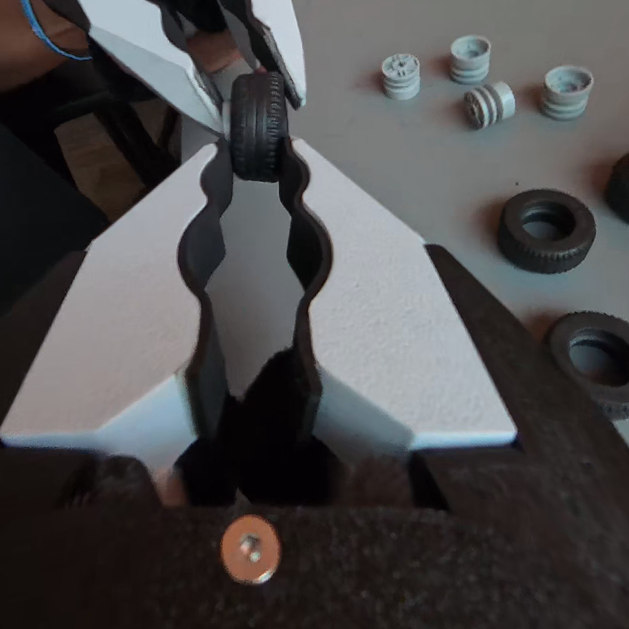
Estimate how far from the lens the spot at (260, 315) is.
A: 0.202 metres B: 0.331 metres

A

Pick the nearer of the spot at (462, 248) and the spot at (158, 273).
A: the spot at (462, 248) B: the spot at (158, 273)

B

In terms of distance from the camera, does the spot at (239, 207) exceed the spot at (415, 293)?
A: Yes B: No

A

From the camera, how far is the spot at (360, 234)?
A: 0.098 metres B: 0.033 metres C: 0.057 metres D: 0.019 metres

A

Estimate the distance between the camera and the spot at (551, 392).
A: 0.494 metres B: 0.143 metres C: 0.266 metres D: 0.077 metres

D

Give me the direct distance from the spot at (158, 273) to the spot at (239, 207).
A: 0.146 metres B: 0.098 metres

A

